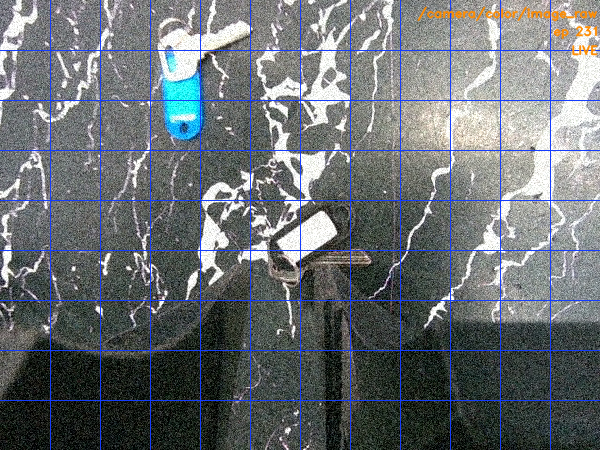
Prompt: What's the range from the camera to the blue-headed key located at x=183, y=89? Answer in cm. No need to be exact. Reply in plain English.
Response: The distance from the camera to the blue-headed key located at x=183, y=89 is 19 cm.

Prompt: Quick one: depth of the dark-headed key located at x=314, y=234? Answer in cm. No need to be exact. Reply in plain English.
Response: The depth of the dark-headed key located at x=314, y=234 is 18 cm.

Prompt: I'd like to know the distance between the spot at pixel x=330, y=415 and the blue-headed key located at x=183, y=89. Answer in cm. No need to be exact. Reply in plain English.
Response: A straight line from the spot at pixel x=330, y=415 to the blue-headed key located at x=183, y=89 would be 17 cm long.

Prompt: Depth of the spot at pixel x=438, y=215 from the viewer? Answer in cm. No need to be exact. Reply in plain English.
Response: The depth of the spot at pixel x=438, y=215 is 16 cm.

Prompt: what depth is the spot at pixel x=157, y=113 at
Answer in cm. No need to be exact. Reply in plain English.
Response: The range from the camera to the spot at pixel x=157, y=113 is 21 cm.

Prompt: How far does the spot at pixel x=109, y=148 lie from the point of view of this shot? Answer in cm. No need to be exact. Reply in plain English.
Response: In this image, the depth of the spot at pixel x=109, y=148 is roughly 22 cm.

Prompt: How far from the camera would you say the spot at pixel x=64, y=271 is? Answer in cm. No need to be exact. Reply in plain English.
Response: By my estimate, the spot at pixel x=64, y=271 is 25 cm from the camera.

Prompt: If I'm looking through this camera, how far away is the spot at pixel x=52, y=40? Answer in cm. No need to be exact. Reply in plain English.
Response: The range from the camera to the spot at pixel x=52, y=40 is 23 cm.

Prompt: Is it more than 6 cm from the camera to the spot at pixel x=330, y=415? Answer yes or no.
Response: Yes

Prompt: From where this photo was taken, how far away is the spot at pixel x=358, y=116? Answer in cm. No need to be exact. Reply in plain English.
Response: By my estimate, the spot at pixel x=358, y=116 is 17 cm from the camera.

